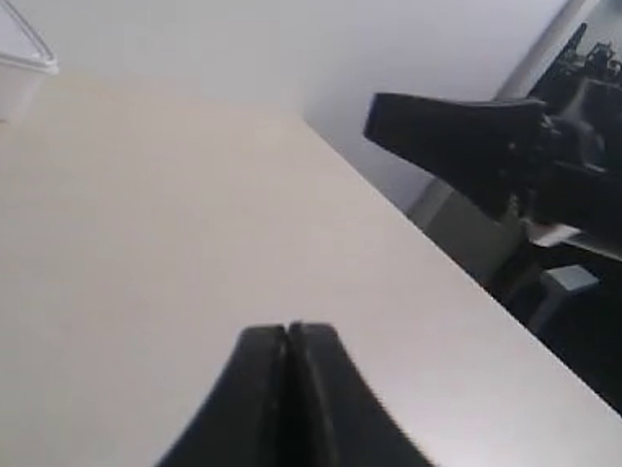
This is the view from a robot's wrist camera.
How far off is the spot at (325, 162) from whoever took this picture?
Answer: about 1041 mm
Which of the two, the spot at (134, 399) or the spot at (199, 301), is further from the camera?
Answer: the spot at (199, 301)
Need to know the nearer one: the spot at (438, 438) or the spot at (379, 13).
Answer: the spot at (438, 438)
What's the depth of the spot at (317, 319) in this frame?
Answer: about 673 mm
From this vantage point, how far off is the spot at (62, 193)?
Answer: about 600 mm
